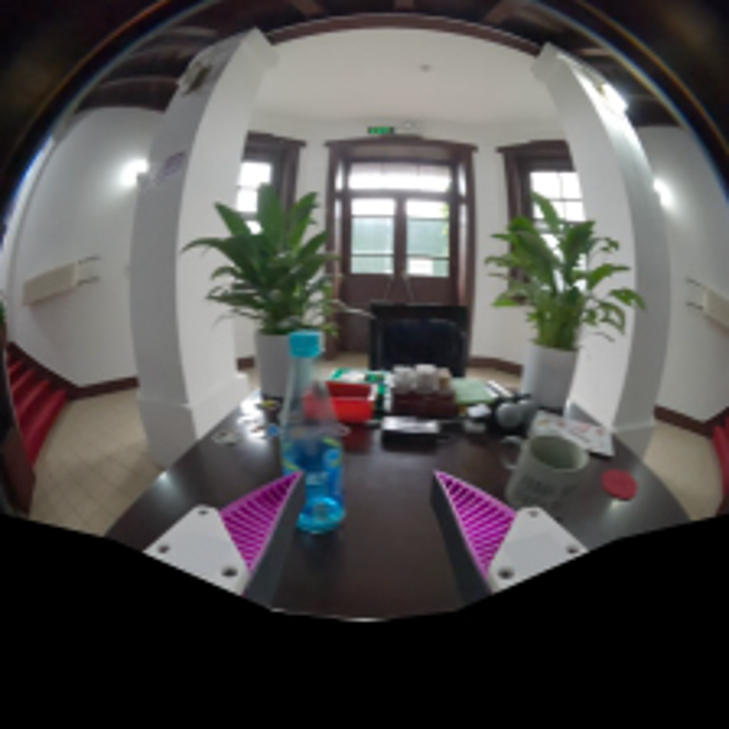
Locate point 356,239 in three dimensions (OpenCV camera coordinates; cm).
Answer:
(-13.6, -167.6, 360.5)

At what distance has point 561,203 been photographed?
7.781 ft

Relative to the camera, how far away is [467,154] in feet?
8.990

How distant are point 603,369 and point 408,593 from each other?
1.340 metres

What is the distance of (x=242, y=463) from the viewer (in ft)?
1.301

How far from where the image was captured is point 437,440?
0.479 meters

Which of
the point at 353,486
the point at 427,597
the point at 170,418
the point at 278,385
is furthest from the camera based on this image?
the point at 170,418

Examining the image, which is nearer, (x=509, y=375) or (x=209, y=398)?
(x=209, y=398)

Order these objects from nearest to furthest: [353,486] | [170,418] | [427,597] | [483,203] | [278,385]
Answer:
[427,597]
[353,486]
[278,385]
[170,418]
[483,203]

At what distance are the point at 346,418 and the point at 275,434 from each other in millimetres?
141

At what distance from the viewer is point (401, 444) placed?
0.471 metres

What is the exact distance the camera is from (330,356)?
380.0 cm

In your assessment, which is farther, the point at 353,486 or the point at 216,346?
the point at 216,346

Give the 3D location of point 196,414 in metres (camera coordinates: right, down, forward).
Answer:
(-0.805, 0.248, 1.163)

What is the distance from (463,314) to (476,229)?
8.612 ft

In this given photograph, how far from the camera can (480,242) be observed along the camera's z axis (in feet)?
10.263

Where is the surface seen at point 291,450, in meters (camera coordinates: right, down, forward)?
(-0.064, 0.075, 0.229)

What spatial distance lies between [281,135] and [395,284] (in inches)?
107.92

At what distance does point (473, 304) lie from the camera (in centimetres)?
335.5

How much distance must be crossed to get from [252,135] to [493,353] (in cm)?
424.3

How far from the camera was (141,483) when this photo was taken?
1.143 m

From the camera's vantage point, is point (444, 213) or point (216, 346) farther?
point (444, 213)

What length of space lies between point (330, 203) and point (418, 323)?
2951 mm
